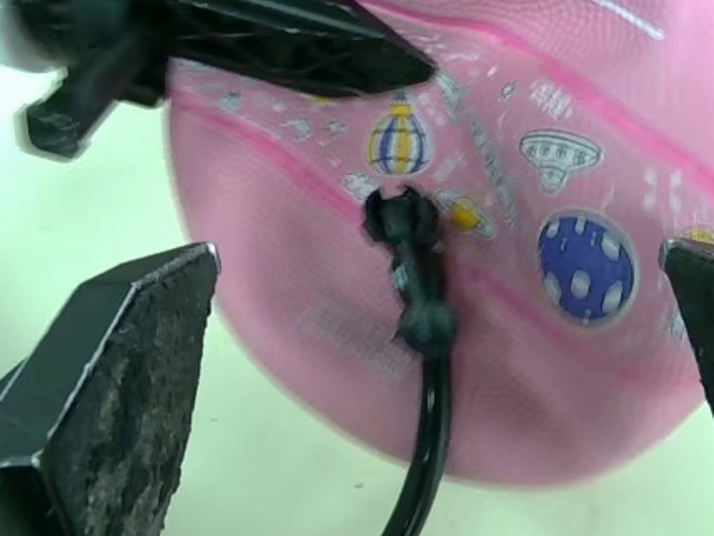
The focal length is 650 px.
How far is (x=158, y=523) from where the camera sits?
0.08m

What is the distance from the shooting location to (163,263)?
8.5cm

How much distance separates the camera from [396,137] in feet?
0.61

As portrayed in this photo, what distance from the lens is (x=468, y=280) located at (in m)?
0.18

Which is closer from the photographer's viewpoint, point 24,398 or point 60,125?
point 24,398

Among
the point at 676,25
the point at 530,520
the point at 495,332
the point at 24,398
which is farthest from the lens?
the point at 530,520

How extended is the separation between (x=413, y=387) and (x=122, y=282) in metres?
0.11

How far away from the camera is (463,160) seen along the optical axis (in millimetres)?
181

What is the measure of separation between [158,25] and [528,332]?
127 millimetres

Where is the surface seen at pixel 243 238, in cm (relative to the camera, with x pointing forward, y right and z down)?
(18.8, -3.2, -0.9)

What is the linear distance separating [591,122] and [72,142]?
0.12 meters

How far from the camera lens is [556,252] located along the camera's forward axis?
16.3cm

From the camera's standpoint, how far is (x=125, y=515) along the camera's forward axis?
0.07 m

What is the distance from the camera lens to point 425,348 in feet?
0.53

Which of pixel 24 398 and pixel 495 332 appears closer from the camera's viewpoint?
pixel 24 398

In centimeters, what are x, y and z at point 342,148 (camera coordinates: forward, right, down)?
(19.0, -0.4, -3.5)

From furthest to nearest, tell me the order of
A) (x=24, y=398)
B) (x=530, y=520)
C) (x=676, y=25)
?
1. (x=530, y=520)
2. (x=676, y=25)
3. (x=24, y=398)

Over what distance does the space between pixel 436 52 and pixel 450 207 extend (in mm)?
43

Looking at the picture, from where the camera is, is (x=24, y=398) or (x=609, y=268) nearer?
(x=24, y=398)

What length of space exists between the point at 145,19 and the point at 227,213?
0.186 ft

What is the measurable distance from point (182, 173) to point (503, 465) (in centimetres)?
12.1

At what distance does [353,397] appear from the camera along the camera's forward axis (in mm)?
178

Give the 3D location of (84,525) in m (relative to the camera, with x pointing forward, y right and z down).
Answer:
(0.063, -0.026, 0.024)
